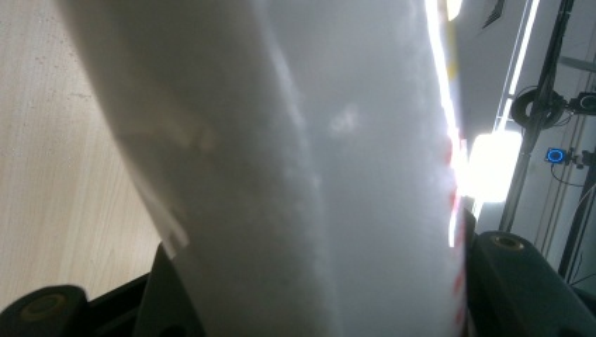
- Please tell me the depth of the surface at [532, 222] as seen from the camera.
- ~194.9 centimetres
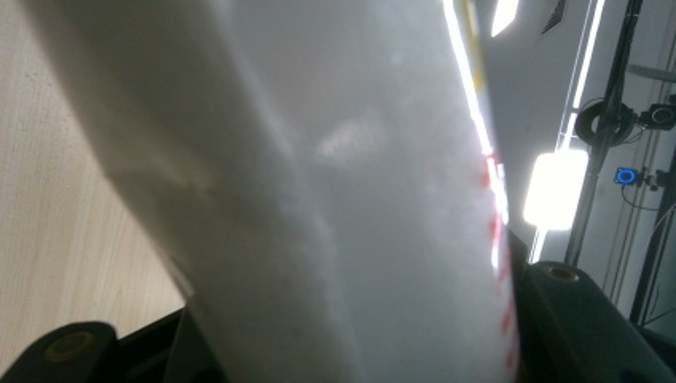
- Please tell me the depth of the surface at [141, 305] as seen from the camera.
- ~31.0 centimetres
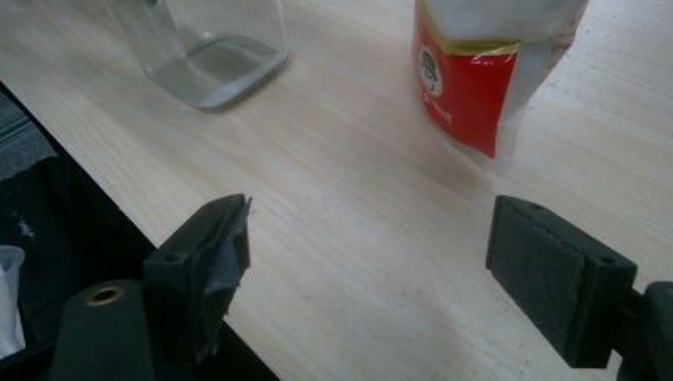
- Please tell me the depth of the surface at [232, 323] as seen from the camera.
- ~13.2 centimetres
